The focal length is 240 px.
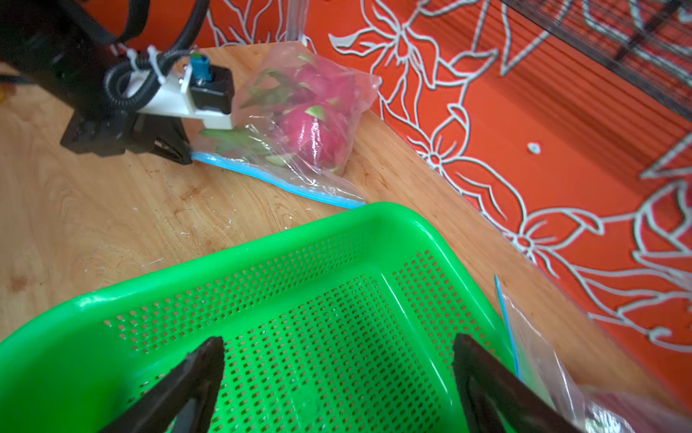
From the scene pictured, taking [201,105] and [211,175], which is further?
[211,175]

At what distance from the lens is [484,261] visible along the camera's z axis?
0.43m

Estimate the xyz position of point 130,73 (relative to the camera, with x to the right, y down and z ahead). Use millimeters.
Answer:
(-172, -106, 199)

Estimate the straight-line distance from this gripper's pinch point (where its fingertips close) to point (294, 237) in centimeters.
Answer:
14.8

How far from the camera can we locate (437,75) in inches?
19.10

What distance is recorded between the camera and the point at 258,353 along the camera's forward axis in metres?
0.26

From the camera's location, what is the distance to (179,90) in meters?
0.20

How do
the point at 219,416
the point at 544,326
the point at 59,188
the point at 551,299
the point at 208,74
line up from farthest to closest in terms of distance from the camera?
the point at 551,299 → the point at 544,326 → the point at 59,188 → the point at 219,416 → the point at 208,74

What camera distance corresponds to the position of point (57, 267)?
0.816ft

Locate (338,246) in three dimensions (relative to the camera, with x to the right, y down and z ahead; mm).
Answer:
(-1, 38, 284)

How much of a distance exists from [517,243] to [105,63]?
66.0cm

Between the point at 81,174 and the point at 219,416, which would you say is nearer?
the point at 219,416

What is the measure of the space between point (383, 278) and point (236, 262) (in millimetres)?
212

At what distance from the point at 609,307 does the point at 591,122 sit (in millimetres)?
310

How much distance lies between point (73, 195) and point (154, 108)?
0.621ft

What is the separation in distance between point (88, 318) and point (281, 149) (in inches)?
10.50

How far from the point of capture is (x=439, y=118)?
517 millimetres

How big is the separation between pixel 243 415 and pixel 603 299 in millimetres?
601

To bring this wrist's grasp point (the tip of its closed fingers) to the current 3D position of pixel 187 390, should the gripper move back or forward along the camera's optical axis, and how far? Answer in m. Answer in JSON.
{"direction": "back", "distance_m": 0.021}

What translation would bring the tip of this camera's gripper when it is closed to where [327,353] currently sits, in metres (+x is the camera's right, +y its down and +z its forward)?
(-0.013, 0.099, 0.179)

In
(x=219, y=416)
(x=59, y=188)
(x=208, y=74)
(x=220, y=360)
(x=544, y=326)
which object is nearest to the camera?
(x=220, y=360)

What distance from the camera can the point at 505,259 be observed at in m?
0.44

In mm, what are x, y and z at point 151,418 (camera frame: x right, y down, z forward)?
(-47, 49, 61)

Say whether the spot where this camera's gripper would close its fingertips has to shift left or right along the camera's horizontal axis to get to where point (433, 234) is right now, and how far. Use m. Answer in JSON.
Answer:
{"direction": "right", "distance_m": 0.111}

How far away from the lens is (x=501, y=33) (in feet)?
1.29

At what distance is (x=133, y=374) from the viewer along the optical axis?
8.69 inches

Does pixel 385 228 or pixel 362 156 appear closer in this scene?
pixel 385 228
